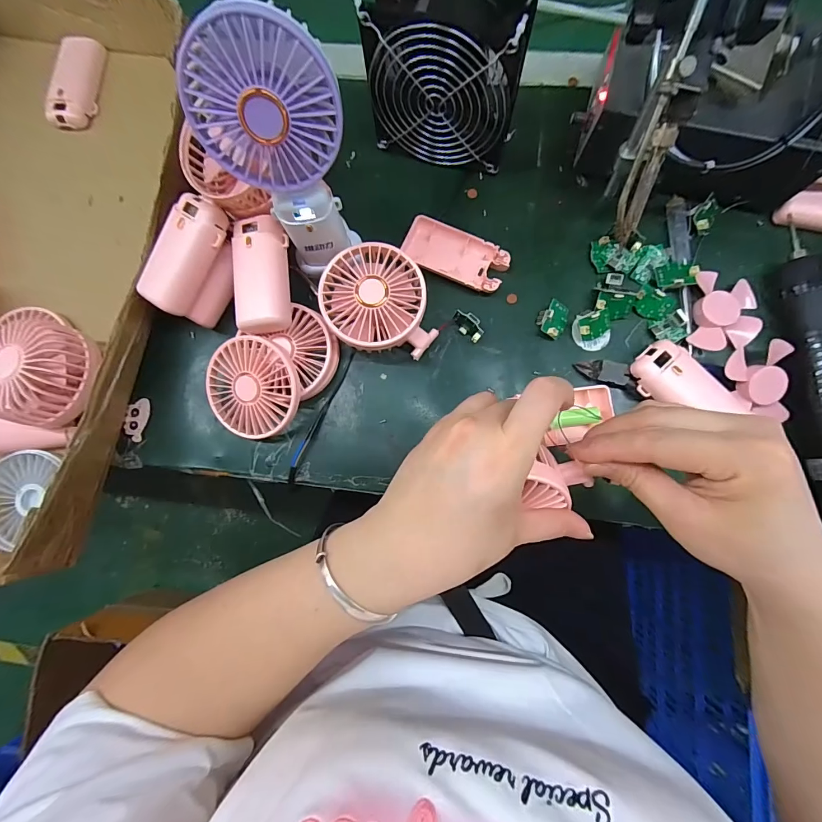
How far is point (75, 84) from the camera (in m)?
0.383
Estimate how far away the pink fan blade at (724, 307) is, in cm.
33.1
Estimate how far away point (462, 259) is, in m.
0.346
